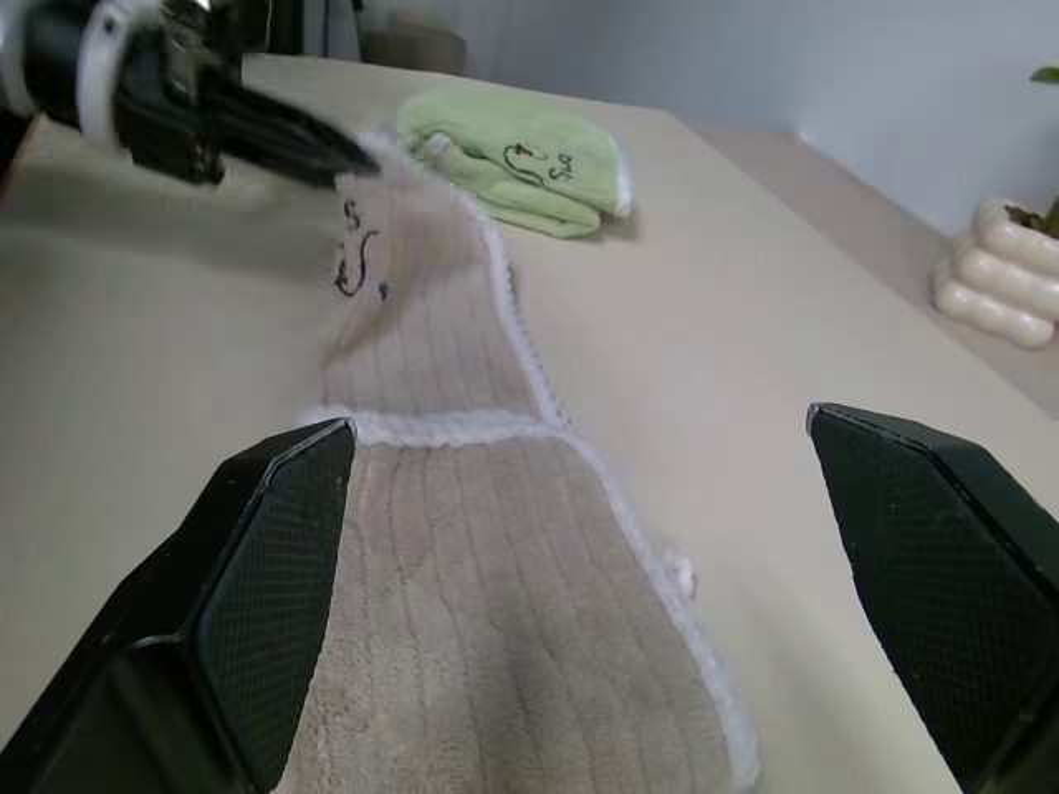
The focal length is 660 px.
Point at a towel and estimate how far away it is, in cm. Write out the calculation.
Pixel: (541, 169)
Endpoints: (398, 121), (630, 198)
Size in the image = sqrt((630 - 398)^2 + (198 - 121)^2) = 244 px
Physical size ≈ 16.8 cm
Distance from the camera = focal length * physical size / size in the image = 660 * 16.8 / 244 = 45.4 cm
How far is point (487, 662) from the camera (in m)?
0.20
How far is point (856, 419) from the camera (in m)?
0.09
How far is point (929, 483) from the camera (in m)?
0.07
